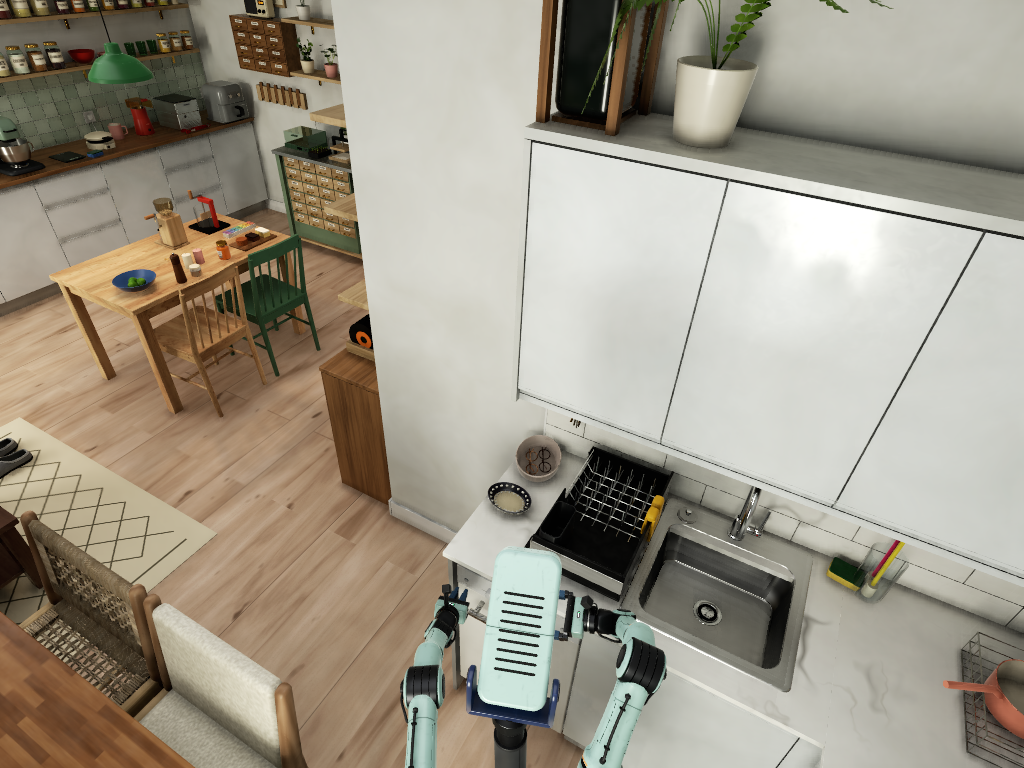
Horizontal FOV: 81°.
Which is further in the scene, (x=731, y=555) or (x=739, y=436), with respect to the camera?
(x=731, y=555)

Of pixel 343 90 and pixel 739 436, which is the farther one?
pixel 343 90

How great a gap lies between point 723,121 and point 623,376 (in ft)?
2.09

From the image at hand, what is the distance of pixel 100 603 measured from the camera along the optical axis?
170.2 centimetres

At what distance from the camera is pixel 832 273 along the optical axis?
118.8 cm

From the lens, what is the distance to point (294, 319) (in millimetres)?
4355

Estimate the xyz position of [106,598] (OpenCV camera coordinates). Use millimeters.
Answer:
(-1124, 595, 1663)

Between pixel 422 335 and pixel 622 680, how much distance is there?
1.45 meters

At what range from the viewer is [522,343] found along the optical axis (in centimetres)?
167.8

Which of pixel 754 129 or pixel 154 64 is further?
pixel 154 64

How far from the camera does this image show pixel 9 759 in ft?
4.49

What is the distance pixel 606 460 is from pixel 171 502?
237.5cm

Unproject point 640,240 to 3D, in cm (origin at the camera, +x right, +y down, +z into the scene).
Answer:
(28.9, -32.2, 134.7)

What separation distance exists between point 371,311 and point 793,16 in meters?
1.68

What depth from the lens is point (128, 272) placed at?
3.42 meters

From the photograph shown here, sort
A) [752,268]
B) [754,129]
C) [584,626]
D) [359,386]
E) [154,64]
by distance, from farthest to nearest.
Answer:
[154,64]
[359,386]
[584,626]
[754,129]
[752,268]

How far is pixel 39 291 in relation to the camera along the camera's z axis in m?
4.63

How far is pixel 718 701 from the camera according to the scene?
1619mm

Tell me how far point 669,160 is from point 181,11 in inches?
234.96

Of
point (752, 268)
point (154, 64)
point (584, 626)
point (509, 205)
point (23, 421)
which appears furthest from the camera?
point (154, 64)

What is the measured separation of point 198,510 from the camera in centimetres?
310.6

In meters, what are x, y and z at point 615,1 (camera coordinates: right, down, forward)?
(0.205, -0.759, 1.191)

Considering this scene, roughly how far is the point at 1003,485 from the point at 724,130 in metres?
0.94
